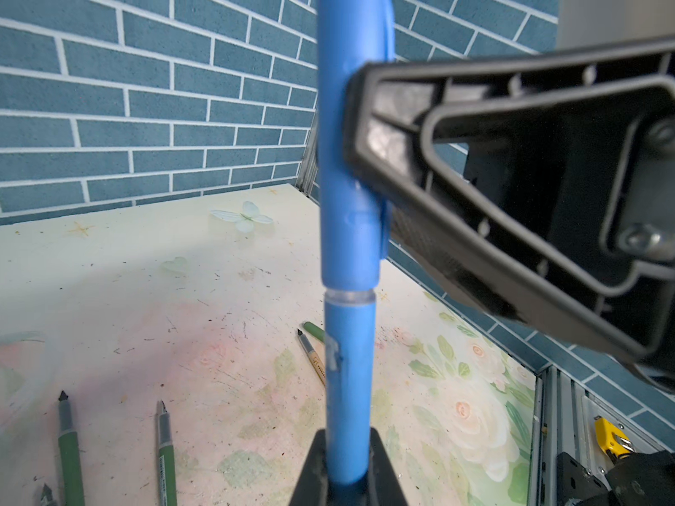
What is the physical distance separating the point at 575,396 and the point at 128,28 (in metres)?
0.885

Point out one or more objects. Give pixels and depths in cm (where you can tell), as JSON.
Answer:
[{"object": "golden-brown pen", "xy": [314, 356], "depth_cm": 37.7}, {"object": "blue pen", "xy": [348, 372]}]

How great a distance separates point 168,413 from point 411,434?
0.908ft

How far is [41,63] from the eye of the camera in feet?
1.094

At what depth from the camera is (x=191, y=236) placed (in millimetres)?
472

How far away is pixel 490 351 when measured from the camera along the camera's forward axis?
52.6cm

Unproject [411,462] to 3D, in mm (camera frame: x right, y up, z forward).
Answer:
(88, -231, 318)

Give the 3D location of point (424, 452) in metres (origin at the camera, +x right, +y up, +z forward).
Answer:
(0.107, -0.231, 0.333)

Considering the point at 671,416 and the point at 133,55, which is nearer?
the point at 133,55

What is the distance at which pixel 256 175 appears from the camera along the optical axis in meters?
0.662

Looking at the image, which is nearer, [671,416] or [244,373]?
[244,373]

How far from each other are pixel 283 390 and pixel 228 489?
103 millimetres

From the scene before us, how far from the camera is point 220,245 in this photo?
481mm

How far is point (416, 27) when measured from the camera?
55.4cm

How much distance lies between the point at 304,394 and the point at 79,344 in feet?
0.794

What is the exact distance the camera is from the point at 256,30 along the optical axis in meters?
0.487

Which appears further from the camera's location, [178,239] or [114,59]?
[178,239]

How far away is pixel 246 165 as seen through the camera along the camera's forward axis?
62.5 cm
